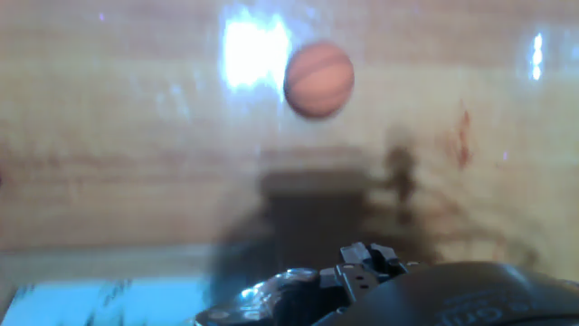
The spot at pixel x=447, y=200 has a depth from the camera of 40 cm.
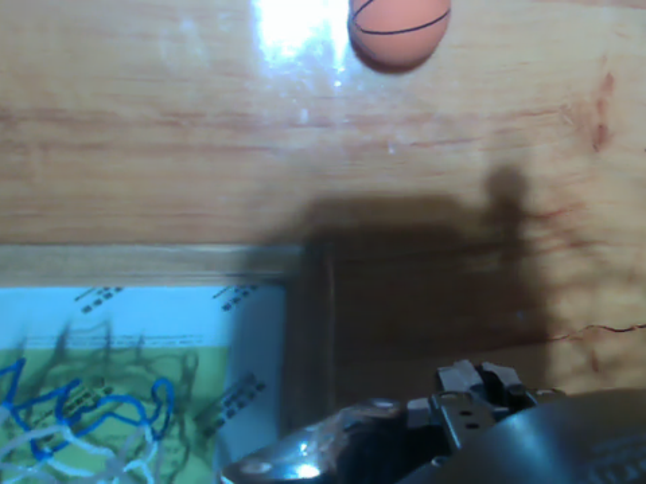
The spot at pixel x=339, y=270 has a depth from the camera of 42 cm.
